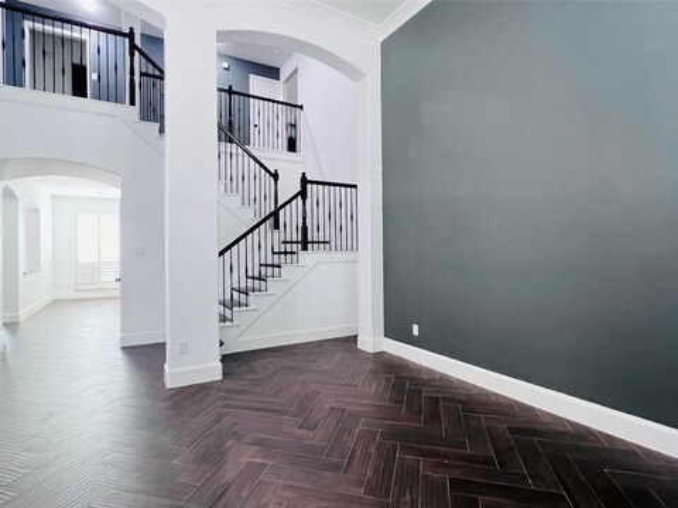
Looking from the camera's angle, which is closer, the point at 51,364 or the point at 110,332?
the point at 51,364

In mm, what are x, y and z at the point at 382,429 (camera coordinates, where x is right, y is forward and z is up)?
(285, 2452, -1187)

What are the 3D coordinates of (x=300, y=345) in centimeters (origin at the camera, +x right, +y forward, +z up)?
(-51, 461, -117)

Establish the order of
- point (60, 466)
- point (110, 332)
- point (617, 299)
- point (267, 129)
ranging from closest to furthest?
1. point (60, 466)
2. point (617, 299)
3. point (110, 332)
4. point (267, 129)

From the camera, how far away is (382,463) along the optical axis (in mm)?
2050

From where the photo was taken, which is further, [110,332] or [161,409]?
[110,332]

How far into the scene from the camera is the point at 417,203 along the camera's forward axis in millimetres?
3895

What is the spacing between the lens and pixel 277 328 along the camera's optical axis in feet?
15.0

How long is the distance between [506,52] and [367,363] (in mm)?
3147

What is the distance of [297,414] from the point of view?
268cm

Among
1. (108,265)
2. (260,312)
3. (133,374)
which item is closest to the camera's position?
(133,374)

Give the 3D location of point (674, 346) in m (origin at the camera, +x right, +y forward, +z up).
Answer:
(1.95, 2.18, -0.54)

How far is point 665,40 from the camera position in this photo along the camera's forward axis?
7.19 ft

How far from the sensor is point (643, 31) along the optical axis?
228cm

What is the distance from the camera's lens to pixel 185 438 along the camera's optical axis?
7.59 feet

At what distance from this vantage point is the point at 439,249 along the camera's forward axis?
365 centimetres

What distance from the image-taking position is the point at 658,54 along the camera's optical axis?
2.22 metres

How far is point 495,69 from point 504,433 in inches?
112

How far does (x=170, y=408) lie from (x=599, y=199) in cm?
344

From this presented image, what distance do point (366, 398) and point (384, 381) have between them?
0.44m

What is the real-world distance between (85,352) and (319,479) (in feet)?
12.9

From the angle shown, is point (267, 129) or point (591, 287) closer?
point (591, 287)

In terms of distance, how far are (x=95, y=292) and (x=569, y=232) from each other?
35.9 ft
